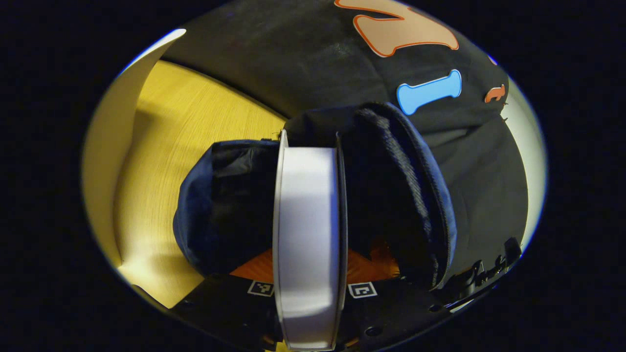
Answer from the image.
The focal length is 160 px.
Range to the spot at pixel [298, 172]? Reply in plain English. From the viewpoint of this photo, the spot at pixel [298, 172] is 8 centimeters away.
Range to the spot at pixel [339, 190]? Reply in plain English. From the viewpoint of this photo, the spot at pixel [339, 190] is 8 centimeters away.
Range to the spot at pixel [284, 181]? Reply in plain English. From the viewpoint of this photo, the spot at pixel [284, 181] is 8 centimeters away.
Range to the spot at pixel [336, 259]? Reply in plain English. From the viewpoint of this photo, the spot at pixel [336, 259] is 7 centimeters away.
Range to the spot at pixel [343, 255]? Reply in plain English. From the viewpoint of this photo, the spot at pixel [343, 255] is 7 centimeters away.
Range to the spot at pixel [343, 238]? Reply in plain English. From the viewpoint of this photo, the spot at pixel [343, 238] is 7 centimeters away.
